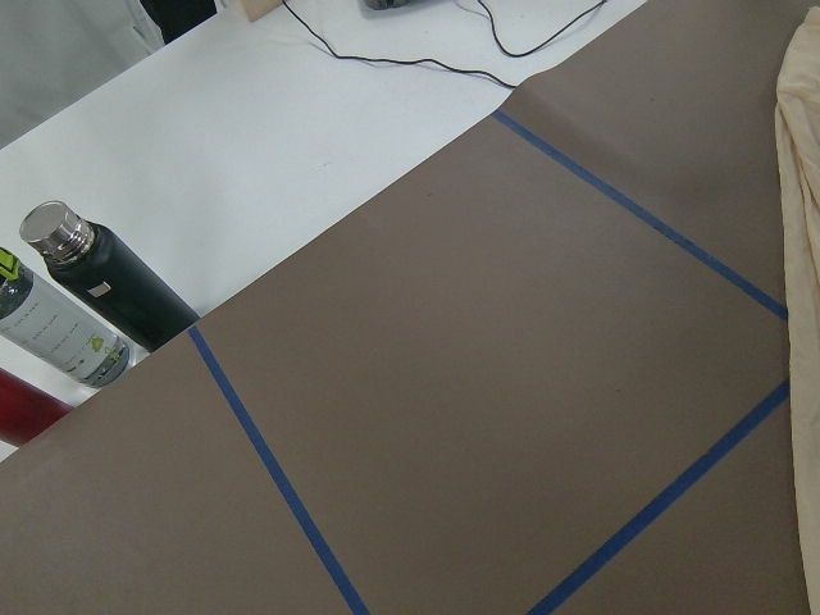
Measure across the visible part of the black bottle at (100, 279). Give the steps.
Physical size ≈ 6.5 cm
Edge pixels: (81, 299), (129, 249)
Size in pixels = sqrt((129 - 81)^2 + (299 - 249)^2) = 69 px
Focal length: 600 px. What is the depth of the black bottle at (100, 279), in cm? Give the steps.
Depth = focal length * physical size / size in pixels = 600 * 6.5 / 69 = 56.5 cm
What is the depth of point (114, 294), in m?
0.584
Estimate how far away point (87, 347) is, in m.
0.673
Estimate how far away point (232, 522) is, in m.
0.488
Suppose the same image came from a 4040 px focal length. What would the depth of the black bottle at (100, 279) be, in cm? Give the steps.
Depth = focal length * physical size / size in pixels = 4040 * 6.5 / 69 = 380.6 cm
